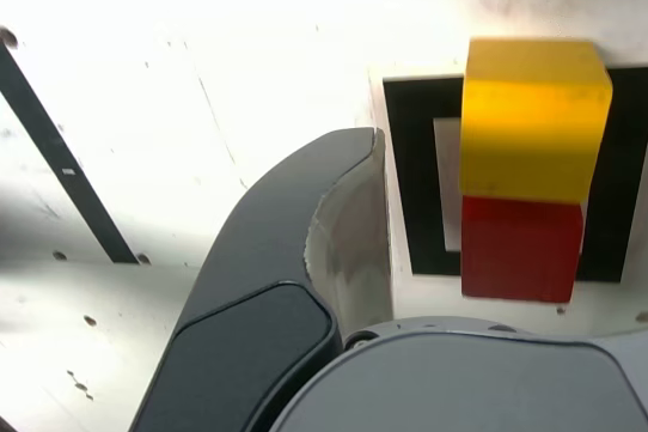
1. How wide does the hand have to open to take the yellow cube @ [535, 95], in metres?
0.037 m
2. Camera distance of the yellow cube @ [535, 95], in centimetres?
12.3 cm
